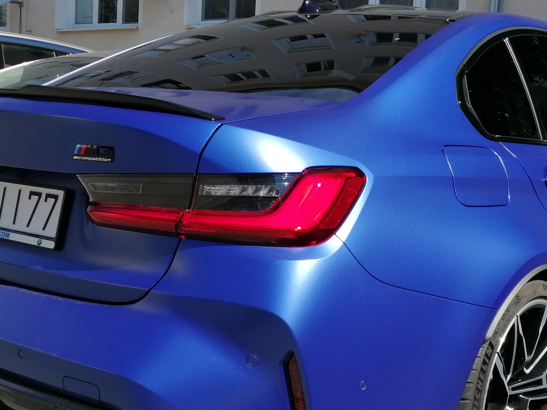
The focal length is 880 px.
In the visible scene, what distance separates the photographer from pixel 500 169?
2484mm

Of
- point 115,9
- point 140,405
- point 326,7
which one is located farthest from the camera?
point 115,9

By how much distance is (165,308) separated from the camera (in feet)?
6.31

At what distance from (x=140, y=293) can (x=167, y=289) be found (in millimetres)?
72

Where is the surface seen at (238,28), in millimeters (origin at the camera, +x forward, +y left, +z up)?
(3018, 118, 591)

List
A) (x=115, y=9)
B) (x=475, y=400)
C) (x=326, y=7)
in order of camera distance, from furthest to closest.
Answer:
(x=115, y=9), (x=326, y=7), (x=475, y=400)

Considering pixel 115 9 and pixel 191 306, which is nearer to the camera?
pixel 191 306

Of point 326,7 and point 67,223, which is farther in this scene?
point 326,7

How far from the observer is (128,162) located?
2.01 meters

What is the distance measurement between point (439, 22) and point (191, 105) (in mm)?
1082

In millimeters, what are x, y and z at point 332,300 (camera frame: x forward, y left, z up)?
(1919, -129, -210)

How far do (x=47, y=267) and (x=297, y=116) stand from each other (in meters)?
0.70

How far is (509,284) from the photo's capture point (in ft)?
7.69

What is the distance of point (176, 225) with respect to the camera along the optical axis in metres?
1.95

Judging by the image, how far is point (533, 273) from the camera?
2.46 meters

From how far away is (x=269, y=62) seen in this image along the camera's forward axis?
255 cm

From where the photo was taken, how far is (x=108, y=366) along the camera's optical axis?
1914 millimetres

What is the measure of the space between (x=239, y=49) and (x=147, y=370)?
3.87ft

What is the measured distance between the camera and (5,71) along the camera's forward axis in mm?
4923

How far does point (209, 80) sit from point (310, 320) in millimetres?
859

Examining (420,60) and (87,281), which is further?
(420,60)

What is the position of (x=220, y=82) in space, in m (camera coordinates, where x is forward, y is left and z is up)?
(2.42, 0.14, 0.33)

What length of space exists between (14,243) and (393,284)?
956 mm
